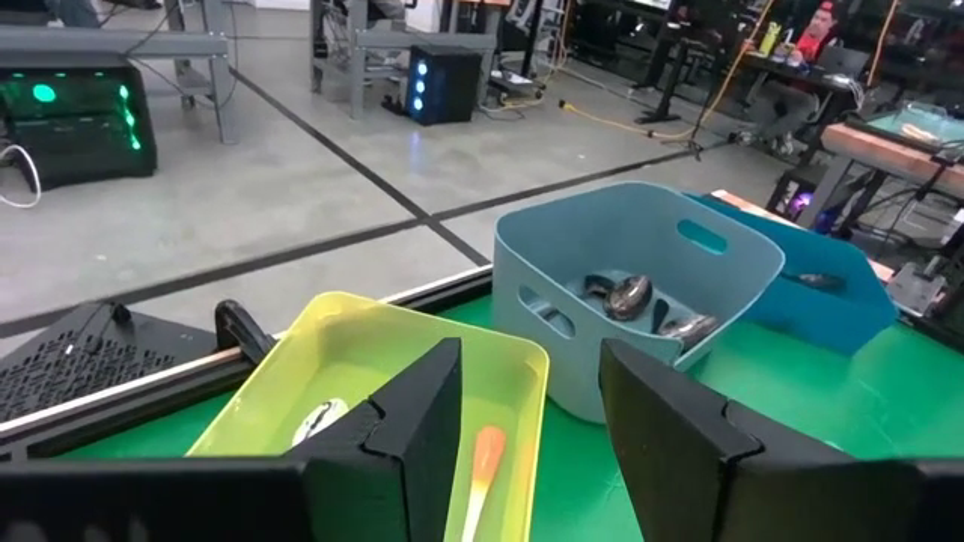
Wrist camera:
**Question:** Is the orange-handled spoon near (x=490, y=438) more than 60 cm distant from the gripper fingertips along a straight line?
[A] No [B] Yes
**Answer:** A

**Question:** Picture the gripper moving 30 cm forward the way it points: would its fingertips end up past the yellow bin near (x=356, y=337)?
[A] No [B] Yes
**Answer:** B

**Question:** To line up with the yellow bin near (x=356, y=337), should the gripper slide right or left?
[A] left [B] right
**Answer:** A

